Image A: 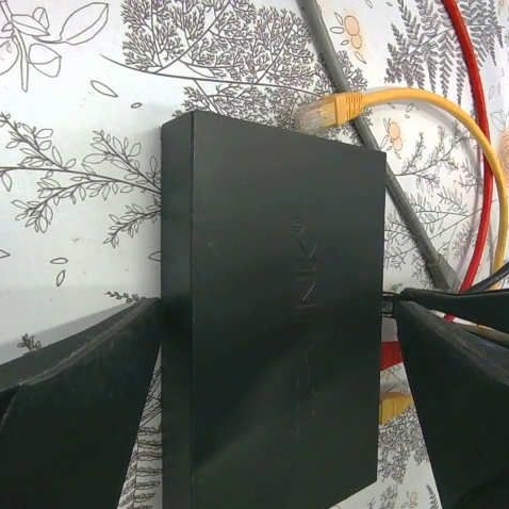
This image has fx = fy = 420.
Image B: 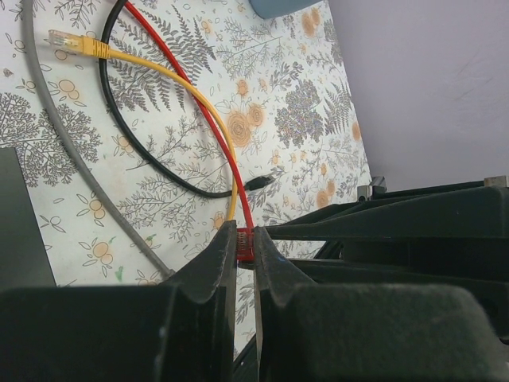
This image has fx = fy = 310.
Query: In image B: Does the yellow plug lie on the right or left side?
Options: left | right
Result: left
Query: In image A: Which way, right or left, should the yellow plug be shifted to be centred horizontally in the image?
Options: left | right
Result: left
